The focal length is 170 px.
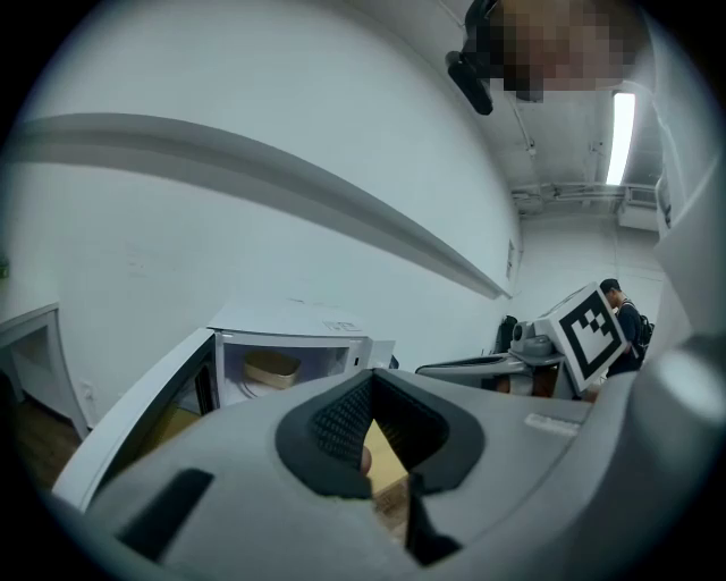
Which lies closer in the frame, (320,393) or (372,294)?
(320,393)

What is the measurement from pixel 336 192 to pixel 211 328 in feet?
2.303

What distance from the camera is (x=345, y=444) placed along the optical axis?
6.9cm

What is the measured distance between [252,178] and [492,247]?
2.059m

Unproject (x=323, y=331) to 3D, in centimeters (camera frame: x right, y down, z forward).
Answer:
(-10.0, 10.3, 39.3)

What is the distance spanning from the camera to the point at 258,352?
1.545ft

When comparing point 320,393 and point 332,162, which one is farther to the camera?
point 332,162

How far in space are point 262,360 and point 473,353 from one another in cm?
238.7

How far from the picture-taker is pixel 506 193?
1846 mm

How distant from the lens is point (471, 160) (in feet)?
3.830

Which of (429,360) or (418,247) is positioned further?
(429,360)

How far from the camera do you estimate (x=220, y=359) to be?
258 mm

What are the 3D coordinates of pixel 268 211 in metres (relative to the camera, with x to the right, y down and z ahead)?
(-0.393, -0.310, 0.599)

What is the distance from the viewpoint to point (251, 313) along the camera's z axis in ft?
1.245

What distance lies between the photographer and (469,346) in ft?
5.975

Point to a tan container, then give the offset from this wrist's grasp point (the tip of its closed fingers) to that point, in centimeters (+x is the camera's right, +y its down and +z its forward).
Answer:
[271,369], offset (-27.2, 17.3, 30.8)

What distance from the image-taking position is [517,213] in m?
2.315

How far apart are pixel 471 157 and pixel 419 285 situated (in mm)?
1300
